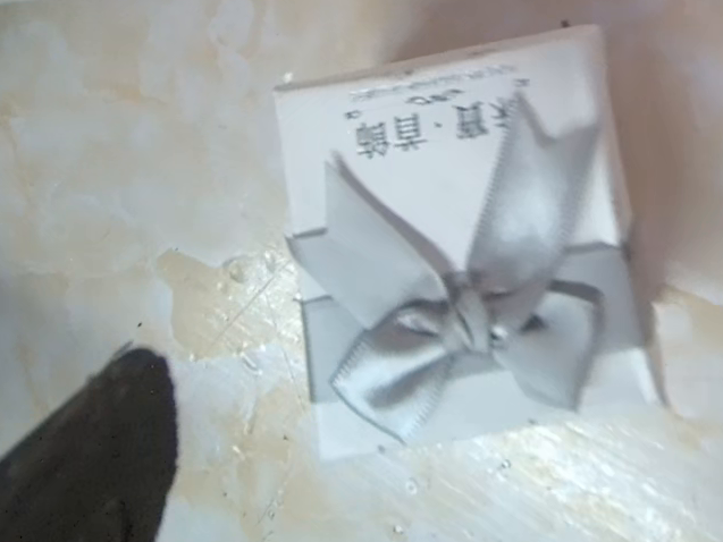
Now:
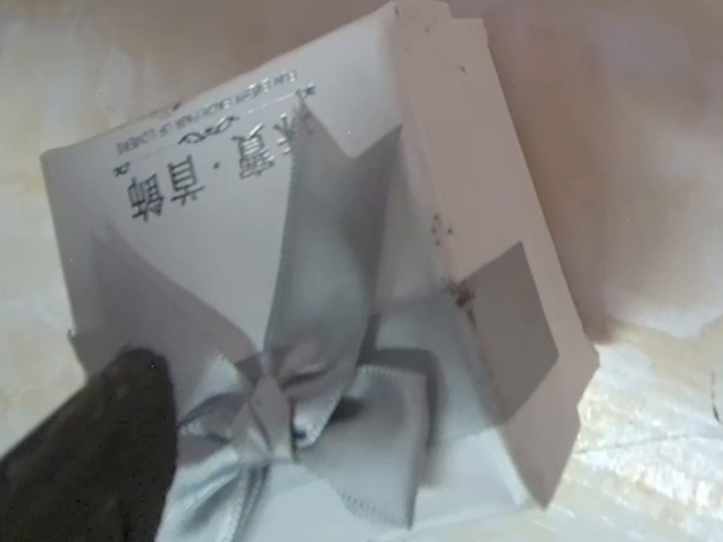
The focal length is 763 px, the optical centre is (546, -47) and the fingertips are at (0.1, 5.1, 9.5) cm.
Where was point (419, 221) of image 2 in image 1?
[603, 194]
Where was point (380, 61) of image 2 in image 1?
[585, 69]
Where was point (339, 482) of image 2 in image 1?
[520, 374]
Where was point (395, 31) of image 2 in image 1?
[595, 51]
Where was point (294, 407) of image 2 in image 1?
[493, 316]
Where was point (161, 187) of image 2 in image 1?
[387, 134]
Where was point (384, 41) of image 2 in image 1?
[590, 54]
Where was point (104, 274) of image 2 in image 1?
[331, 194]
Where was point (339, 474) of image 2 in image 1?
[521, 368]
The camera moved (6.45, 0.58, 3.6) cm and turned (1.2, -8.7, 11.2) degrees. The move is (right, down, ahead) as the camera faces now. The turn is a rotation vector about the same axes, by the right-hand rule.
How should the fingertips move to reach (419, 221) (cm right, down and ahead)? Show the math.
In image 1: (603, 194)
Lens distortion: small
With the camera's turn undone = (603, 194) rotated by (-1.2, 8.7, -11.2) degrees = (771, 191)
Disparity in x = 771 − 419 = 352 px
Pixels from centre = 771 − 546 = 225 px
Depth = (focal length × move right − pixels from centre × move ahead) / disparity = (763 × 6.45 − 225 × 3.6) / 352 = (4921.35 − 810) / 352 = 4111.35 / 352 = 11.7 cm
Right of the camera ≈ -2.0 cm
Down from the camera ≈ 3.9 cm
Offset = (right, down, depth) − fingertips = (-2.0, 3.9, 11.7) − (0.1, 5.1, 9.5) = (-2.1, -1.2, 2.2) cm
Would the fingertips close on that exact spot? no
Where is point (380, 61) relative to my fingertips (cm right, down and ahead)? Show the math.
In image 1: (585, 69)
Lens distortion: small
With the camera's turn undone = (585, 69) rotated by (-1.2, 8.7, -11.2) degrees = (727, 67)
Disparity in x = 727 − 380 = 347 px
Pixels from centre = 727 − 546 = 181 px
Depth = (focal length × move right − pixels from centre × move ahead) / disparity = (763 × 6.45 − 181 × 3.6) / 347 = (4921.35 − 651.6) / 347 = 4269.75 / 347 = 12.3 cm
Right of the camera = (x − centre x) × depth / focal length = (380 − 546) × 12.3 / 763 = -2.7 cm
Down from the camera = (y − centre y) × depth / focal length = (61 − (-47)) × 12.3 / 763 = 1.7 cm
Offset = (right, down, depth) − fingertips = (-2.7, 1.7, 12.3) − (0.1, 5.1, 9.5) = (-2.8, -3.4, 2.8) cm
Would the fingertips close on that exact spot? no
